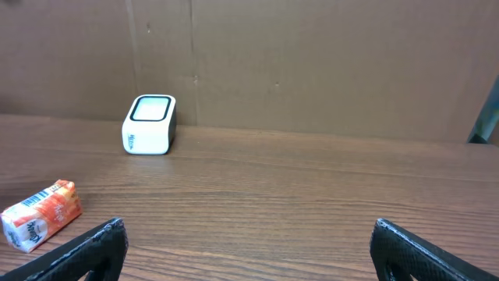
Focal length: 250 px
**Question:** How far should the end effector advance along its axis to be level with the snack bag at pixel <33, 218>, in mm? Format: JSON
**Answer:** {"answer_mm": 150}

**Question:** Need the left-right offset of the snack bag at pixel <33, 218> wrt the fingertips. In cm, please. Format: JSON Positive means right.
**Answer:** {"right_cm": -24.6}

